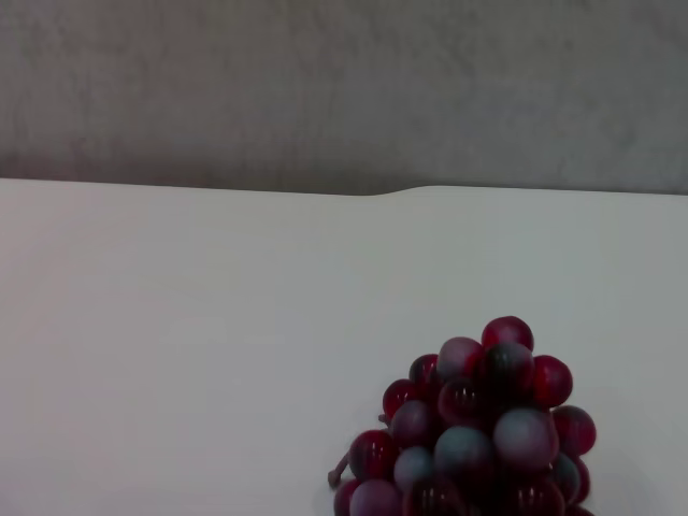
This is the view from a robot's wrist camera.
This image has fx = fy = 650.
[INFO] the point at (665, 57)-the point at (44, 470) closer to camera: the point at (44, 470)
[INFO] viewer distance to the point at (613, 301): 36.9 centimeters
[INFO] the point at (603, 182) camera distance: 48.2 centimeters
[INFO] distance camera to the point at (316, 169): 51.7 centimeters
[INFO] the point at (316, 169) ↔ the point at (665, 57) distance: 25.5 centimeters
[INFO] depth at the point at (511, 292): 37.8 centimeters
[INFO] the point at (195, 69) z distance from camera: 49.1 centimeters
